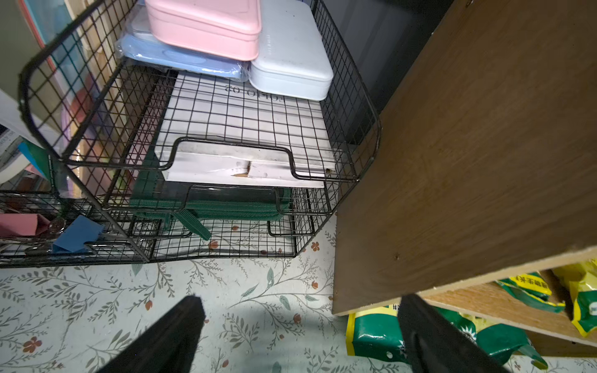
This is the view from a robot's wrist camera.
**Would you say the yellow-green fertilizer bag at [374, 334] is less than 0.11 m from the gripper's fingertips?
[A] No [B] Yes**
[A] No

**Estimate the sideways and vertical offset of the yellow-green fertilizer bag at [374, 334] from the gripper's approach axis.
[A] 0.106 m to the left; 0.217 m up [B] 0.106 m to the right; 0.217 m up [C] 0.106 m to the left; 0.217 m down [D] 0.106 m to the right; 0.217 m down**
[D] 0.106 m to the right; 0.217 m down

